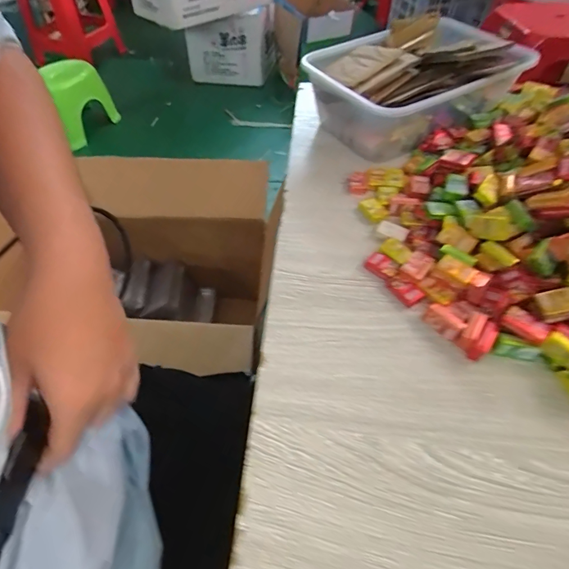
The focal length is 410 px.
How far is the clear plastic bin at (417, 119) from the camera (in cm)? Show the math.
Opposite edges: (319, 121), (538, 53)
Real span ≈ 25.9 cm
Span in the image = √((538 − 319)² + (121 − 53)²) = 229 px
Distance from the camera = focal length × real span ÷ span in the image = 410 × 25.9 ÷ 229 = 46.4 cm
